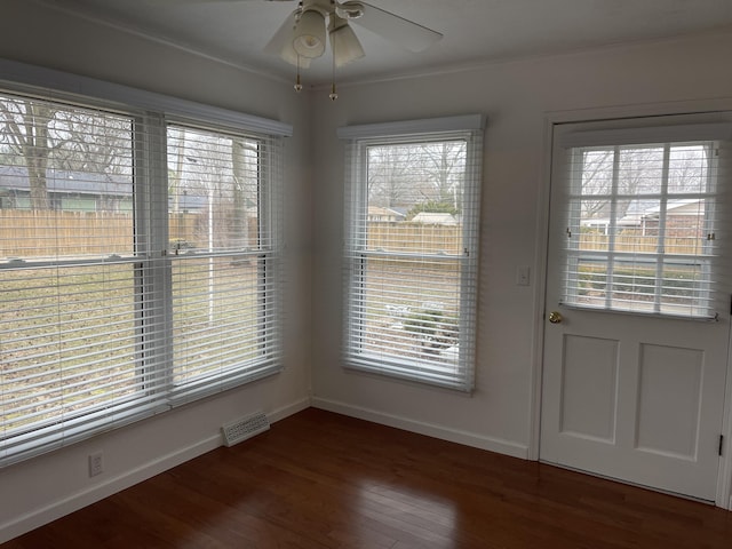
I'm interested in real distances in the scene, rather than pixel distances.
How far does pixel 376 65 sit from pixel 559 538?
2.76 m

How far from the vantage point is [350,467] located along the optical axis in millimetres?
3115

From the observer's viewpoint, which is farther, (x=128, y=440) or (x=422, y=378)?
(x=422, y=378)

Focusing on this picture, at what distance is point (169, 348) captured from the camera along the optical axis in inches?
117

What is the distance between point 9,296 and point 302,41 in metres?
1.66

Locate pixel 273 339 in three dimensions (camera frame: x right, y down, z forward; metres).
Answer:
(-0.64, 0.45, 3.71)

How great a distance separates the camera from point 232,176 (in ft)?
10.8

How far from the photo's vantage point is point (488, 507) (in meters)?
2.70

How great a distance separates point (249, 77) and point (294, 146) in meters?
0.57

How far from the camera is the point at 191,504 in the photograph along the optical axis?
268 centimetres

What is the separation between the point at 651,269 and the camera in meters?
2.82

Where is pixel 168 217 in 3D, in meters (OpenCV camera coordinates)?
(-1.08, -0.31, 2.92)

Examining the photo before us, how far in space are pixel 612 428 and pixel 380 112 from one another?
95.1 inches

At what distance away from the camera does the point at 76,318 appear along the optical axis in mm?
2543

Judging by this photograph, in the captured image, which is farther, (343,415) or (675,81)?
(343,415)

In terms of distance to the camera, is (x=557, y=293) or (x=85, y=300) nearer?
(x=85, y=300)

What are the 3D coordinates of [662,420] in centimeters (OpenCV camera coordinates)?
(160, 79, 288)

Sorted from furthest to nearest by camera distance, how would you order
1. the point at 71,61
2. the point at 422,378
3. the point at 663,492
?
the point at 422,378
the point at 663,492
the point at 71,61

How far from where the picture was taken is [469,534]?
2.46 meters

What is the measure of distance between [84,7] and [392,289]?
2.33 meters

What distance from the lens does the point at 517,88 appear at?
3.12 metres

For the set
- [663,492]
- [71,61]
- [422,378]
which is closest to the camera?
[71,61]

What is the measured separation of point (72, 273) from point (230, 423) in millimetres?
1403
